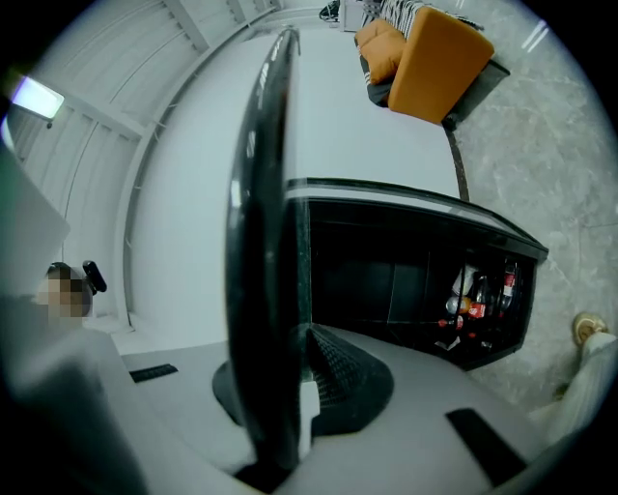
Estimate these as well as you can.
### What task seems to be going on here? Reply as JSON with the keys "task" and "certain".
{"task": "possibly handling the bottles in the open black compartment", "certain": false}

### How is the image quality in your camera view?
Fisheye-distorted, with dark corners and some blur

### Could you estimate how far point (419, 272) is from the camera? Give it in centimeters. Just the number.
52.0

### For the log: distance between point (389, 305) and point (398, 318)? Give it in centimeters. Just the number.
7.4

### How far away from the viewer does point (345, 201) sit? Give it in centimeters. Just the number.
23.6

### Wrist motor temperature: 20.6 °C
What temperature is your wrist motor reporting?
My wrist motor is reporting 20.6 °C.

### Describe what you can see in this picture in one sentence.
A sideways-looking fisheye view of a room shows an open black compartment with bottles inside, an orange seat on a grey floor, and white walls.

